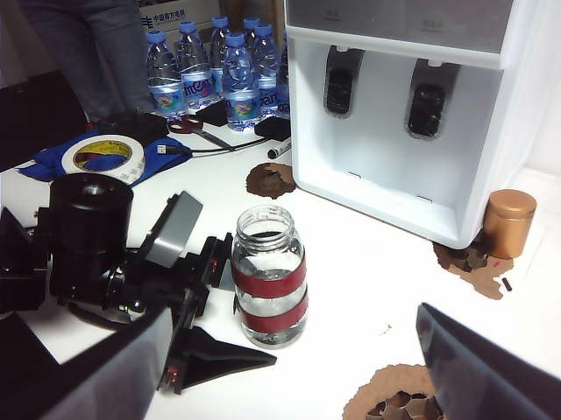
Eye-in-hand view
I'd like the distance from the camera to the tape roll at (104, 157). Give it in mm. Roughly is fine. 646 millimeters.
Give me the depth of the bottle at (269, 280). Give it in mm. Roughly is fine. 320 millimeters.
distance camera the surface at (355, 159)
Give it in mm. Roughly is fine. 564 millimeters.
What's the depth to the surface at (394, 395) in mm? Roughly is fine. 340 millimeters.
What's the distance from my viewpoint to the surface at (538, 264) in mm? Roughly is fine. 459 millimeters.
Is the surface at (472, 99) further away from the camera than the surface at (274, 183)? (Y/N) N.
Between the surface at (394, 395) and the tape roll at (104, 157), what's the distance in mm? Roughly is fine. 547 millimeters.
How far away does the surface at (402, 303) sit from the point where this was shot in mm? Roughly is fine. 420 millimeters.
